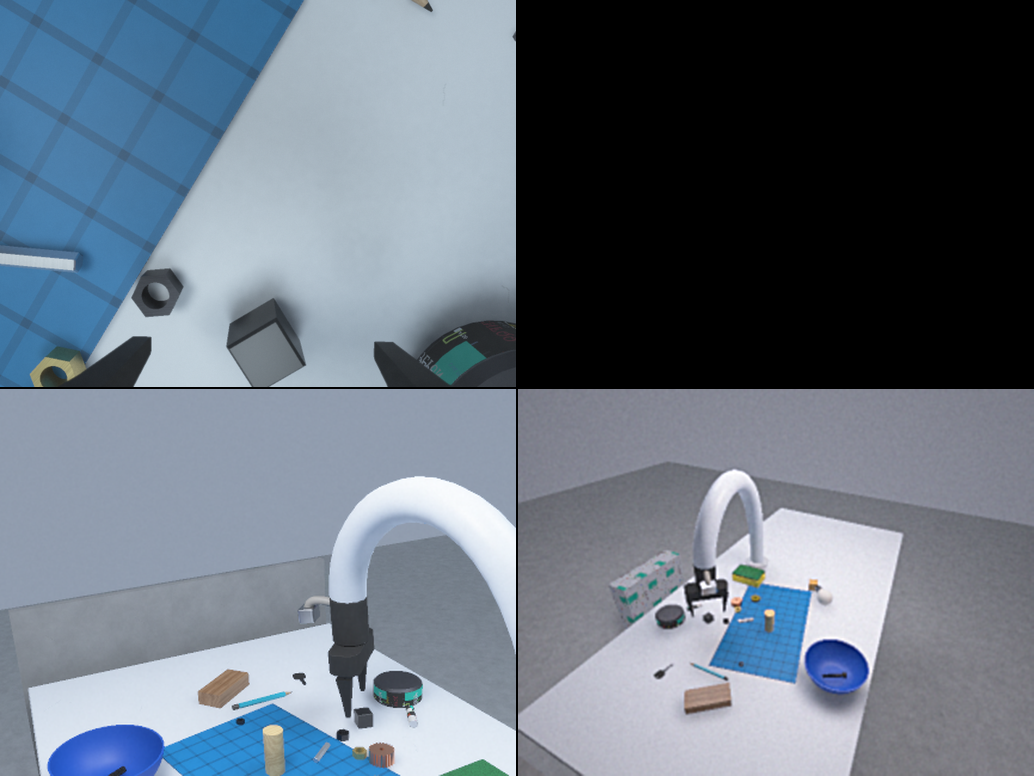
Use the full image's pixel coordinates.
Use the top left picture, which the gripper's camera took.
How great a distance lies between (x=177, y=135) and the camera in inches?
6.72

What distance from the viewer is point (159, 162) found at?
17.2 cm

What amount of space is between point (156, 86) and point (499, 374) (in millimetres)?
188

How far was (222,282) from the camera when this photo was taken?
0.18 m

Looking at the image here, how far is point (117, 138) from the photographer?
17.1cm

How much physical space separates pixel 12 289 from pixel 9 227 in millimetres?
29

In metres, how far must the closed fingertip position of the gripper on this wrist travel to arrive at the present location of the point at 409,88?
0.13

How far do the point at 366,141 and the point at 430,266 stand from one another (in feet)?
0.22

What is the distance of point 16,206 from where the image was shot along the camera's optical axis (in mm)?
173

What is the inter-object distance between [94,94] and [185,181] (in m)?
0.06

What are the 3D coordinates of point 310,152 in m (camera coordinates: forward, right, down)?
(0.174, 0.025, -0.019)

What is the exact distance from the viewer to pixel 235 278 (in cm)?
17.9

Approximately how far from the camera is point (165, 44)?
167mm

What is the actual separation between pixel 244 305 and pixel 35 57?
0.15 meters

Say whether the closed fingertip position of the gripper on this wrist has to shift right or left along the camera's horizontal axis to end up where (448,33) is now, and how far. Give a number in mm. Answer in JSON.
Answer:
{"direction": "right", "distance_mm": 86}

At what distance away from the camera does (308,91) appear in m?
0.17

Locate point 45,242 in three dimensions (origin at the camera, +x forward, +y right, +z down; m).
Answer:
(0.175, -0.100, 0.023)

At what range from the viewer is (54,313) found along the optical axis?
0.583 feet

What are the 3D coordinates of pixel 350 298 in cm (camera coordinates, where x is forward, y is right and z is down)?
(18.1, 4.5, 5.1)

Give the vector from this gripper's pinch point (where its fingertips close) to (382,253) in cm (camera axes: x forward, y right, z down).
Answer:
(3.6, 5.9, -3.0)

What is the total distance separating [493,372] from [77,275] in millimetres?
185
